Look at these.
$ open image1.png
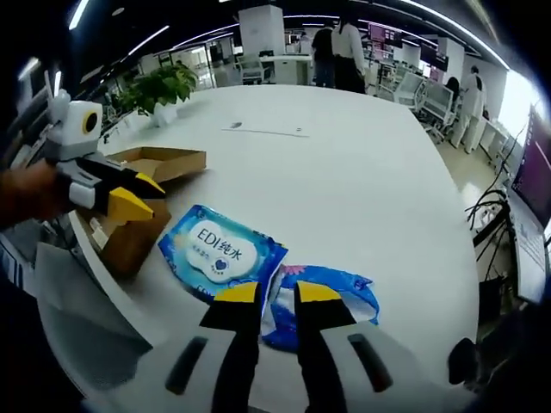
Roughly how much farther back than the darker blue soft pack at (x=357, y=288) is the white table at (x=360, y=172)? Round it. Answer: about 0.20 m
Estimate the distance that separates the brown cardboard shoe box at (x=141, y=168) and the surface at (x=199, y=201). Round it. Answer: about 0.21 m
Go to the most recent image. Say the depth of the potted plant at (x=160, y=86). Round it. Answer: about 0.54 m
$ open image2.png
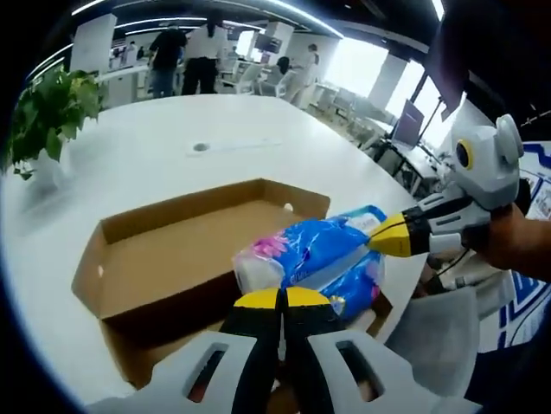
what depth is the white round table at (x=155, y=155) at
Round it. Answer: about 0.38 m
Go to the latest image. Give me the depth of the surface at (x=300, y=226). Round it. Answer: about 0.15 m
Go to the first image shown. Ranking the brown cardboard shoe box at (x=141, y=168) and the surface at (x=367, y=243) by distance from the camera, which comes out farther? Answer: the brown cardboard shoe box at (x=141, y=168)
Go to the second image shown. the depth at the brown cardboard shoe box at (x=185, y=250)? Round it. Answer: about 0.20 m
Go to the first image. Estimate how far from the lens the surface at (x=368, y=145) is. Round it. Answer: about 0.43 m
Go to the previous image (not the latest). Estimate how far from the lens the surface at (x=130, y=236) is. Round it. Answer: about 0.23 m
